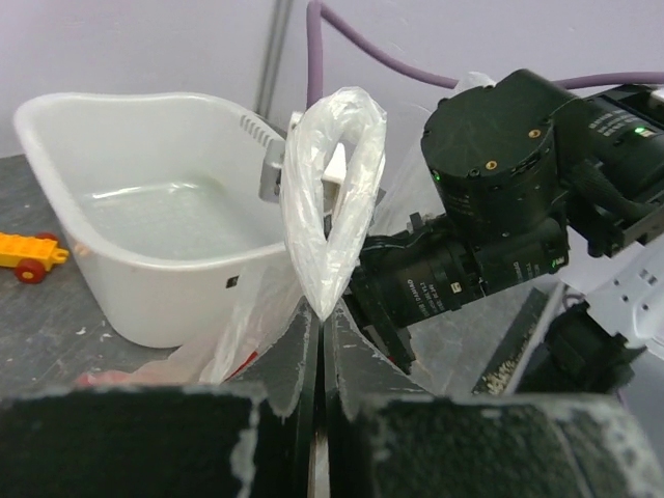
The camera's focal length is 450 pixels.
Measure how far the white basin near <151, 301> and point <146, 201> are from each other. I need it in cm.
About 29.3 centimeters.
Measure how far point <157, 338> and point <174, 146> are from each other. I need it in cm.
About 32.6 centimeters.
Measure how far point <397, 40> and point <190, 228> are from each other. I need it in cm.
About 50.4 centimeters.
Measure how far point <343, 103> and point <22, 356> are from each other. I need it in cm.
About 45.2 centimeters.
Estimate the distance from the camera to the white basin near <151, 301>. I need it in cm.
About 40.6 centimeters.
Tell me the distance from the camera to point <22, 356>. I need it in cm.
About 42.3 centimeters.
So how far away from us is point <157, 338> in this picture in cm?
About 44.8 centimeters.
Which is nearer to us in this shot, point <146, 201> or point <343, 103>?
Point <343, 103>.
